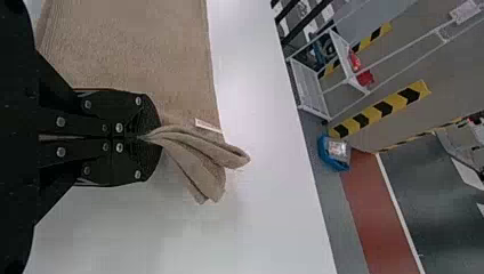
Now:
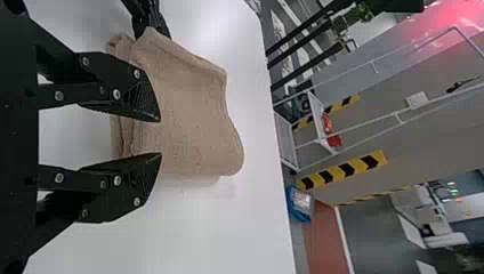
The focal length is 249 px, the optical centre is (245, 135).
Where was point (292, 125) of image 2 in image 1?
[318, 72]
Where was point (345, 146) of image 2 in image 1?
[379, 82]
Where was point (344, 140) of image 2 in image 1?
[376, 75]
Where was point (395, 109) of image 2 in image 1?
[436, 25]
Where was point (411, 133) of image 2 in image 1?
[458, 51]
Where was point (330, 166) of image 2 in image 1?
[364, 107]
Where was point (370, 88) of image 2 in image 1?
[402, 12]
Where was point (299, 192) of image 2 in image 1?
[333, 140]
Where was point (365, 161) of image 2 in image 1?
[404, 95]
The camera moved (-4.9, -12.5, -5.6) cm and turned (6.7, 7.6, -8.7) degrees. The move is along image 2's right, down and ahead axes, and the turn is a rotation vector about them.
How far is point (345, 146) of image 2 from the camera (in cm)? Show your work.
Same point in image 1: (379, 82)
Lens distortion: small
Without the rotation = (379, 82) rotated by (-6.7, -7.6, 8.7) degrees = (341, 131)
Shift in y = 131 - 146 = -15 px
Pixels from centre = 131 - 135 = -4 px
Depth = (focal length * move down - pixels from centre * move ahead) / shift = (249 * (-12.5) - (-4) * (-5.6)) / (-15) = (-3112.5 - 22.4) / (-15) = -3134.9 / (-15) = 209.0 cm
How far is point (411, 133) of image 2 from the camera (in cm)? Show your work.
Same point in image 1: (458, 51)
Lens distortion: small
Without the rotation = (458, 51) rotated by (-6.7, -7.6, 8.7) degrees = (409, 115)
Shift in y = 115 - 133 = -18 px
Pixels from centre = 115 - 135 = -20 px
Depth = (focal length * move down - pixels from centre * move ahead) / shift = (249 * (-12.5) - (-20) * (-5.6)) / (-18) = (-3112.5 - 112) / (-18) = -3224.5 / (-18) = 179.1 cm
